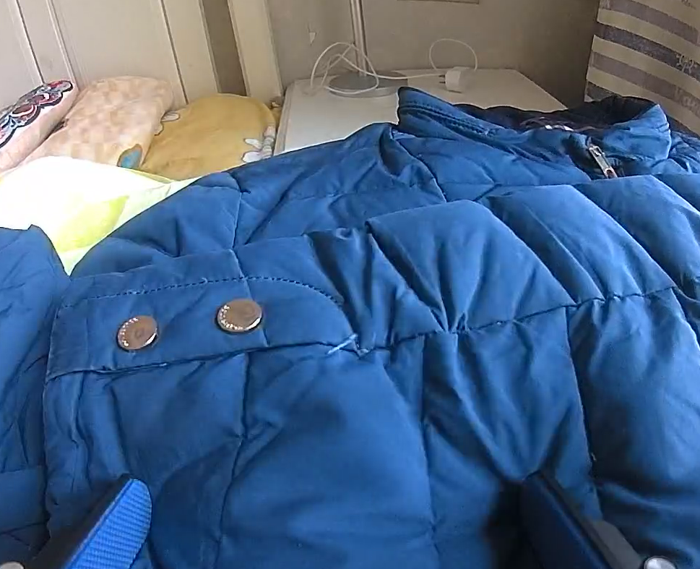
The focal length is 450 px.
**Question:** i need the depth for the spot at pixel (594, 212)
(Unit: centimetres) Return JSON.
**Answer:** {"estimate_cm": 16}

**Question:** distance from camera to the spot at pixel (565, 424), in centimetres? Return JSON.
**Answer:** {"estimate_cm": 10}

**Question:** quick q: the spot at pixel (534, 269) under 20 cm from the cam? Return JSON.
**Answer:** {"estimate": true}

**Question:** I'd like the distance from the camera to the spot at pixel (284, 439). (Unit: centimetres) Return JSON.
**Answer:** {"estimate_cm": 10}

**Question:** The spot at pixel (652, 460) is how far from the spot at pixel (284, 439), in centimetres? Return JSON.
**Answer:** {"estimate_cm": 10}

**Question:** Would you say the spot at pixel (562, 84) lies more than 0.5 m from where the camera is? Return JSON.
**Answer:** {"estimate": true}

